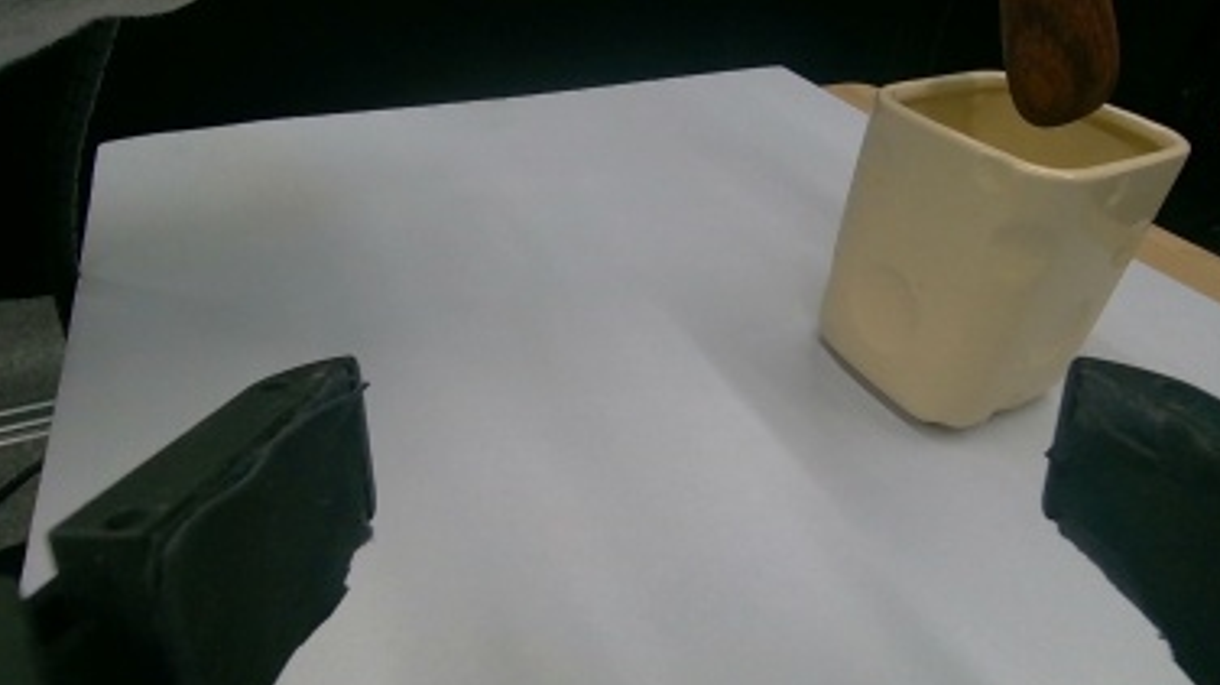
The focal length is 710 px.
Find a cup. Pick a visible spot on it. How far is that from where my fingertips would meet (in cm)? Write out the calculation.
Where the fingertips would meet: pixel (703, 375), depth ≈ 11.2 cm
Cup: pixel (1000, 209), depth ≈ 21.1 cm
Ahead = object depth - fingertip depth = 21.1 - 11.2 = 9.9 cm
Right of the fingertips ≈ 9.7 cm
Down from the fingertips ≈ -4.4 cm
Distance = √(ahead² + right² + down²) = √(9.9² + 9.7² + (-4.4)²) = 14.5 cm
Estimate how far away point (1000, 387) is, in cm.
25.4
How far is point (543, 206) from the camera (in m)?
0.391
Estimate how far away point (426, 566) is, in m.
0.213
